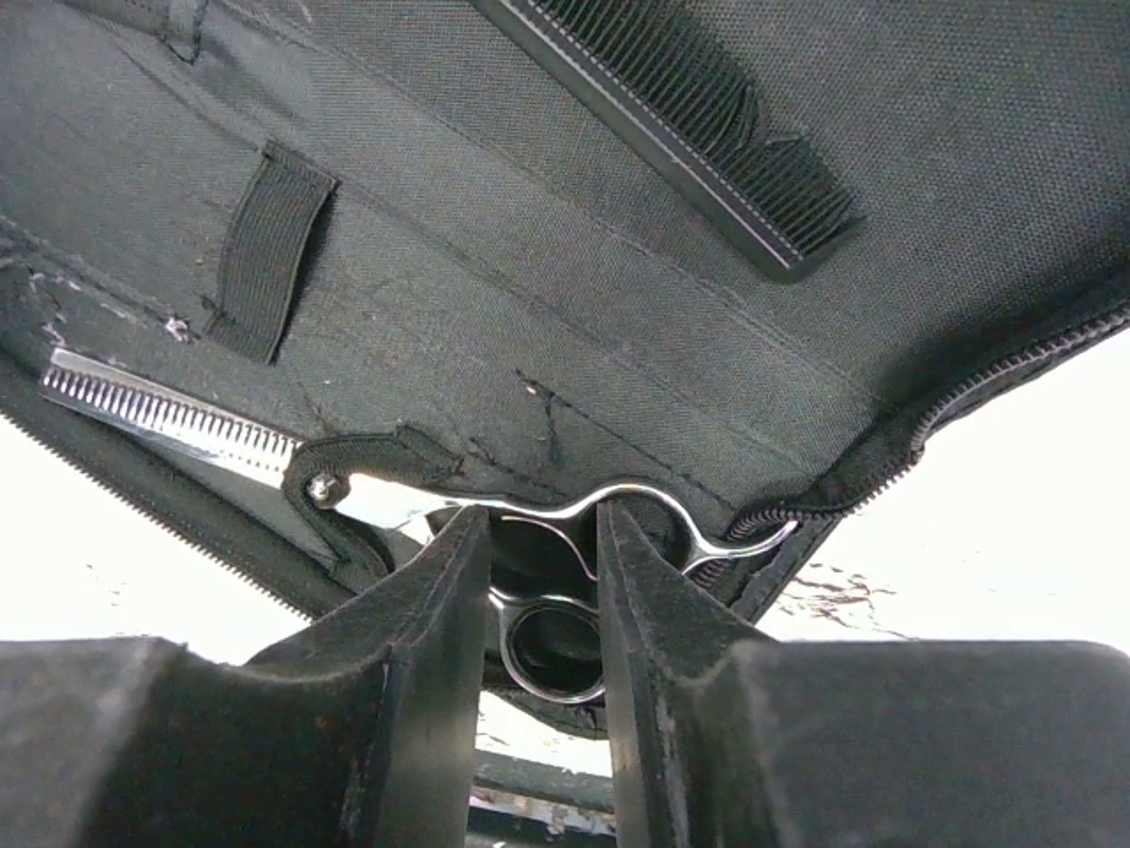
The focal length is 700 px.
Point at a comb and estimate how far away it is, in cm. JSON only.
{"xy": [641, 62], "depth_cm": 11.8}
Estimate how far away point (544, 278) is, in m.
0.138
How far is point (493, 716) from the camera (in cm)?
17.3
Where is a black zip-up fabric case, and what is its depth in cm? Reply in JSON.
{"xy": [336, 219], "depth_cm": 14.3}
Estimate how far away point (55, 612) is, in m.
0.185
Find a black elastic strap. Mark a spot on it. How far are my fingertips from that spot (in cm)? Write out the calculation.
Where the fingertips would meet: pixel (541, 519), depth ≈ 14.9 cm
Black elastic strap: pixel (285, 198), depth ≈ 14.2 cm
Ahead = object depth − fingertip depth = 14.2 − 14.9 = -0.7 cm
Right of the fingertips ≈ -5.3 cm
Down from the fingertips ≈ -6.7 cm
Straight-line distance = √(ahead² + right² + down²) = √((-0.7)² + (-5.3)² + (-6.7)²) = 8.6 cm
